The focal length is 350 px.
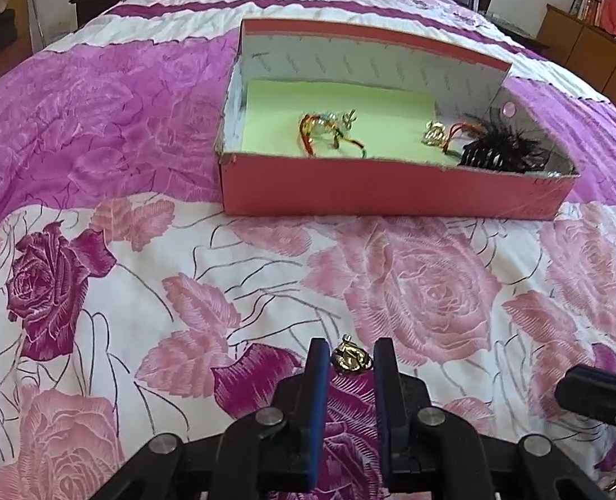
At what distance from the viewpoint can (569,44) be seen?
137.9 centimetres

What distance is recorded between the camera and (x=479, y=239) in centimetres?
21.5

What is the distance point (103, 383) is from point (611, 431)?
0.887ft

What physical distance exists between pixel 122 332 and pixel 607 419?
22.9 cm

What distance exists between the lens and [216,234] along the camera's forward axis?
0.194 meters

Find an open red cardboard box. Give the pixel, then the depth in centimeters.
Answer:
(382, 189), 19.9 centimeters

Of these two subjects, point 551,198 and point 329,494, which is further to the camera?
point 551,198

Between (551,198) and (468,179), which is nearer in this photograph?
(468,179)

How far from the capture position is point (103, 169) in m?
0.229

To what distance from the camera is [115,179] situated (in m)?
0.222

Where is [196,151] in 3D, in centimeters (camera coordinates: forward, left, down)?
(24.3, 8.5, -7.4)

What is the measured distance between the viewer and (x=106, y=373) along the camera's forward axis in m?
0.127

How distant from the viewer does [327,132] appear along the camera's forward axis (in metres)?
0.276

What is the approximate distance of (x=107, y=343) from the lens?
0.136 meters

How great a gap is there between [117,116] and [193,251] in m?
0.185

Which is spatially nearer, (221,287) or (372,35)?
(221,287)

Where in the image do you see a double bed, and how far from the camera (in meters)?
(130,189), 0.211 meters

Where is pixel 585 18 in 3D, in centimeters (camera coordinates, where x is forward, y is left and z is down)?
(131.6, -175.8, -160.5)
